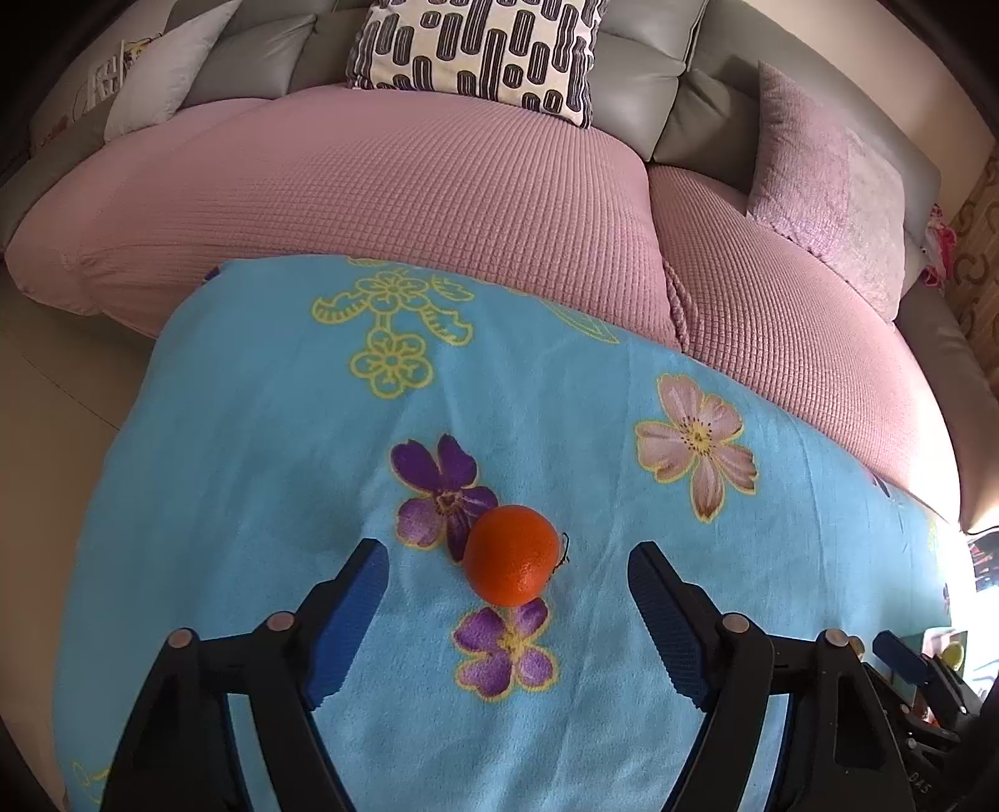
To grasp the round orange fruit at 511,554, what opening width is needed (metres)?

0.031 metres

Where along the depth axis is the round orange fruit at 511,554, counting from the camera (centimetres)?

11.7 centimetres

